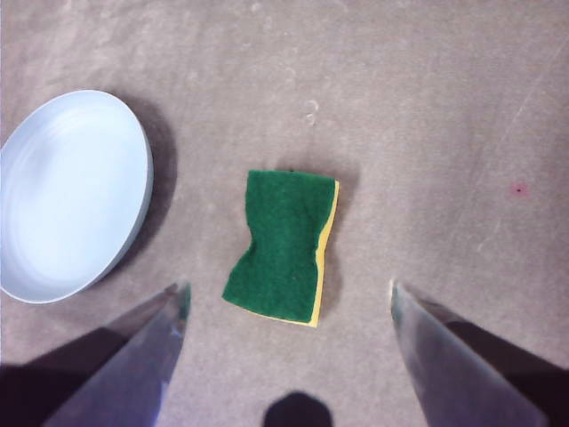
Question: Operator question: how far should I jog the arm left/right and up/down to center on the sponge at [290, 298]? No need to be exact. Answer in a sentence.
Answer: The offset is 0 centimetres left and 7 centimetres down.

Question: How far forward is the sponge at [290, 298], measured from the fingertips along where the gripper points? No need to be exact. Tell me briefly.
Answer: Something like 11 centimetres.

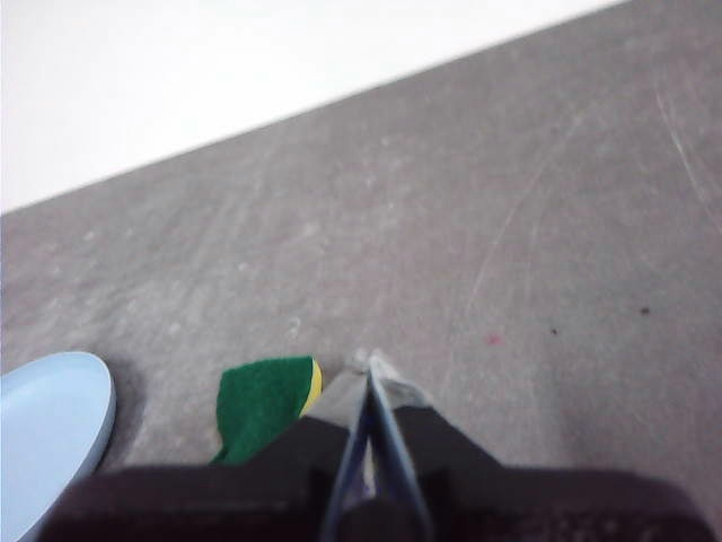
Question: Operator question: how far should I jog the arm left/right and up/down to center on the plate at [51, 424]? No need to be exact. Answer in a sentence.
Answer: The offset is 26 centimetres left and 19 centimetres down.

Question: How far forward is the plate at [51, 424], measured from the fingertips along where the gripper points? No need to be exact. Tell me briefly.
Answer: Something like 22 centimetres.

